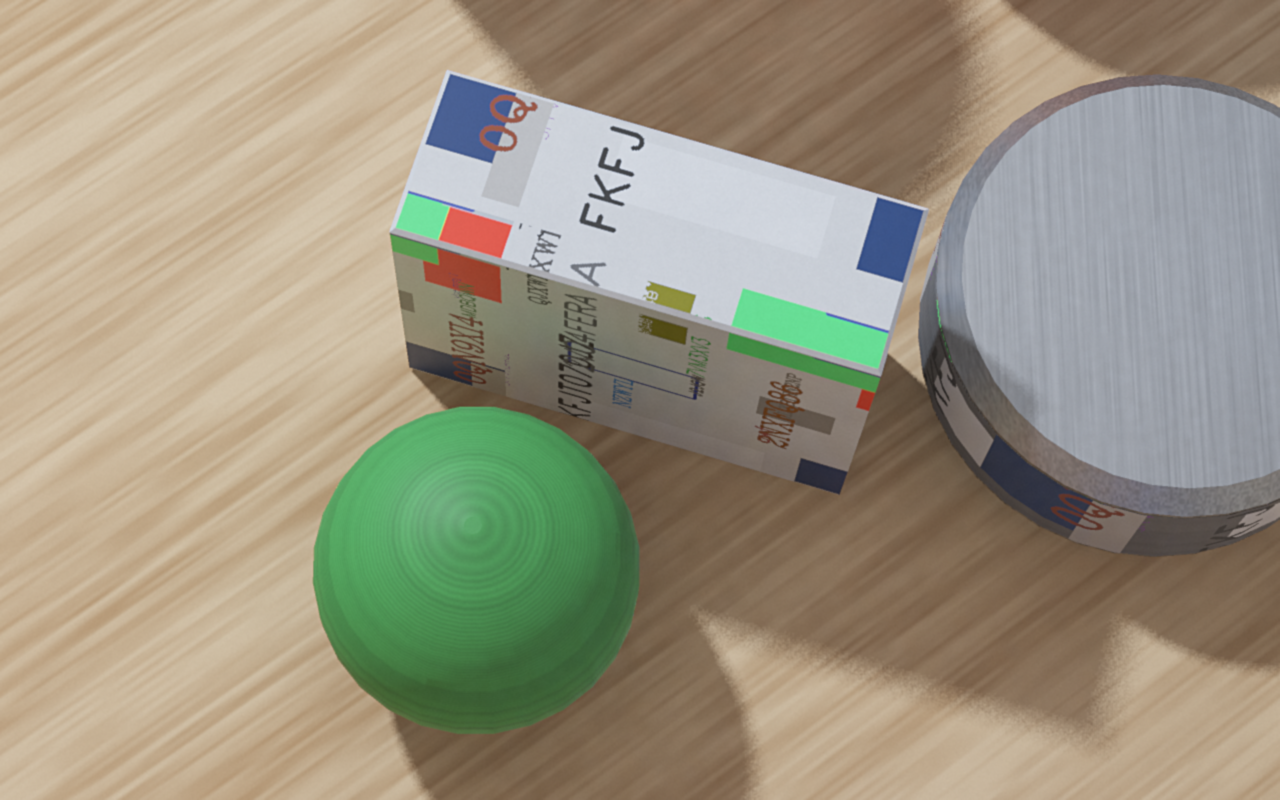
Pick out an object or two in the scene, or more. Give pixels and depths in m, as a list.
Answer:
- box (649, 280): 0.459 m

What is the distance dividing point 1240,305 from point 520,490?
13.6cm

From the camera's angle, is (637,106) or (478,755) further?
(637,106)

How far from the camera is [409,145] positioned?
54.1cm

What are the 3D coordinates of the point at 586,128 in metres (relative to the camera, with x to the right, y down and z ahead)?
(-0.009, -0.045, 0.467)

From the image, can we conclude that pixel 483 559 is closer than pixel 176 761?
Yes

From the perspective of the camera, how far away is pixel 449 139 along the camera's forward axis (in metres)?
0.466

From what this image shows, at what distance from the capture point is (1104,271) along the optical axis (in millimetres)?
500

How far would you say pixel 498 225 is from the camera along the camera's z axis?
46.1cm

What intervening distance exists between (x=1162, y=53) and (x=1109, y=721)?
0.135 m

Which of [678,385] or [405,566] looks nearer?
[405,566]

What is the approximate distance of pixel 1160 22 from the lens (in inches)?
21.84

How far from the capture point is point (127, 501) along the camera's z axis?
517 millimetres

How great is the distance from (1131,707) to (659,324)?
120mm

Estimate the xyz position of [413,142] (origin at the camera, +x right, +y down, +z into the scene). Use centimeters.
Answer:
(-4.4, -5.0, 54.2)

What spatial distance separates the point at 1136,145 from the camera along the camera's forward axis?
0.508 m

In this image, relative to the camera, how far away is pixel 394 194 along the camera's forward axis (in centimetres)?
53.8

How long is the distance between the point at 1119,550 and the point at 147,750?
0.592ft
